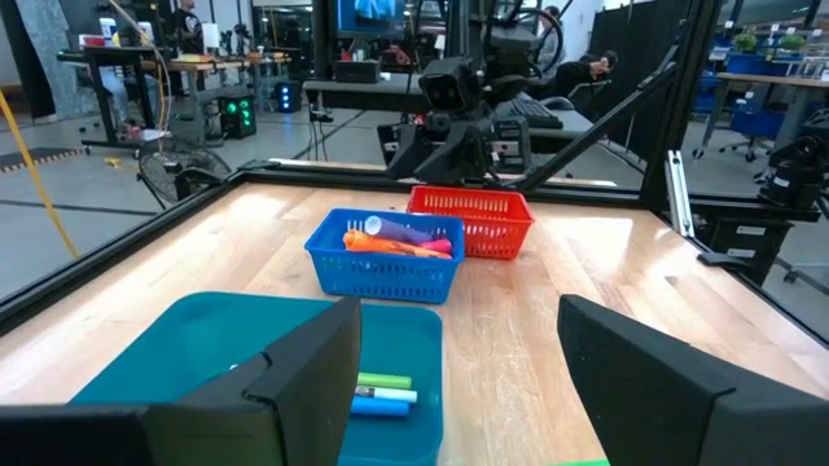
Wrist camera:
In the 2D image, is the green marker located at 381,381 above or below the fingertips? below
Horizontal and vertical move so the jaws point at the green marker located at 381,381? 36 mm to the left; 135 mm down
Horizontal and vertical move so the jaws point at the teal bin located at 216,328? 157 mm to the left; 111 mm down
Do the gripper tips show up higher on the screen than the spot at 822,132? no
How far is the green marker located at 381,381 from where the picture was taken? around 287 mm
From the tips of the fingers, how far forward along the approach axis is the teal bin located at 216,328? around 165 mm
